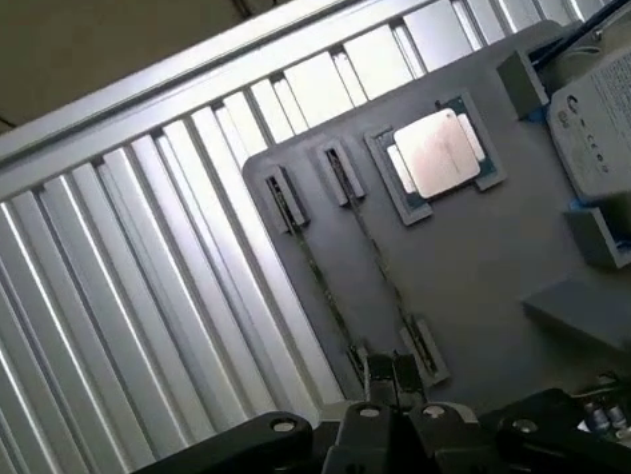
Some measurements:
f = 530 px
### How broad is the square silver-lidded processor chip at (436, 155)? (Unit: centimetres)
around 4.0 cm

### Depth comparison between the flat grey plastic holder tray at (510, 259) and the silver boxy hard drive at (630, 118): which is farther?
the flat grey plastic holder tray

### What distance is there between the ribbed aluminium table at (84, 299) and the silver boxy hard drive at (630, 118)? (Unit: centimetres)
around 31.1 cm

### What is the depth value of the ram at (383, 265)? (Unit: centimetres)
around 30.5 cm

